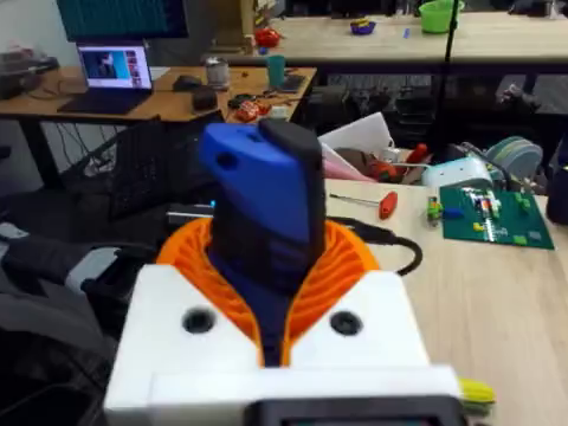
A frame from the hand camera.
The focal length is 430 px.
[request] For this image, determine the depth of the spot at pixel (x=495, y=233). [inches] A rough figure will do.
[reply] 29 inches
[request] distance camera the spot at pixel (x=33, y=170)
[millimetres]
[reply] 2573 millimetres
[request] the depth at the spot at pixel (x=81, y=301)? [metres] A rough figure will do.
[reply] 0.39 metres
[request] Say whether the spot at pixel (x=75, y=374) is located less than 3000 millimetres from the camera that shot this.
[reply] Yes
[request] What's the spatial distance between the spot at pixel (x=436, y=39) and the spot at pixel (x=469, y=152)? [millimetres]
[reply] 1420 millimetres
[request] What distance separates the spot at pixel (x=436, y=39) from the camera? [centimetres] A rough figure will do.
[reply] 221 centimetres
